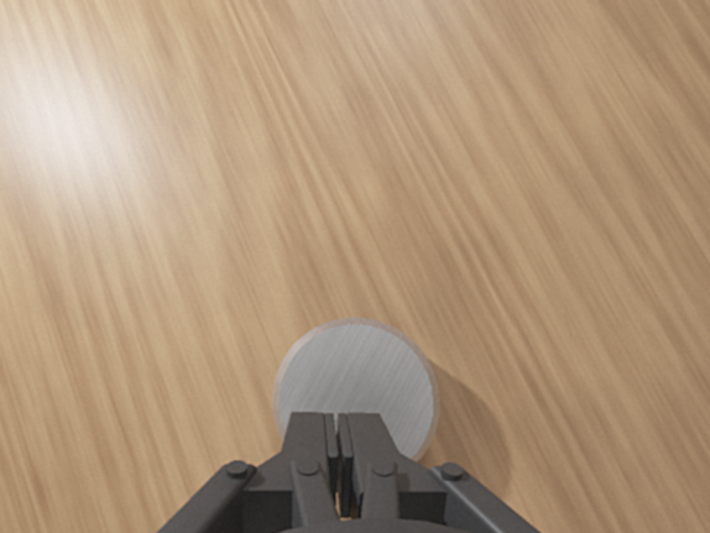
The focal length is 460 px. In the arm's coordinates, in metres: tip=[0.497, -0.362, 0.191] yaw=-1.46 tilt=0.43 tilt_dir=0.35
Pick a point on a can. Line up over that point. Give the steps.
Can: at (361, 380)
Going straight down, the gripper lands at: (342, 406)
Gap right in the image ≈ 0.010 m
Gap up in the image ≈ 0.014 m
Image right, in the arm's axes = (cos(yaw), sin(yaw)) = (cos(-1.46), sin(-1.46)) = (0.111, -0.994)
Image up, in the arm's axes = (-sin(yaw), cos(yaw)) = (0.994, 0.111)
Move = gap right × image right + gap up × image up = 0.010 × (0.111, -0.994) + 0.014 × (0.994, 0.111) = (0.015, -0.008) m
Goal = tip + move = (0.497, -0.362) + (0.015, -0.008) = (0.512, -0.370) m
Length of the move = √(0.015² + (-0.008)²) = 0.017 m
Lined up already (within 0.02 m)? 0.017 < 0.02, so yes
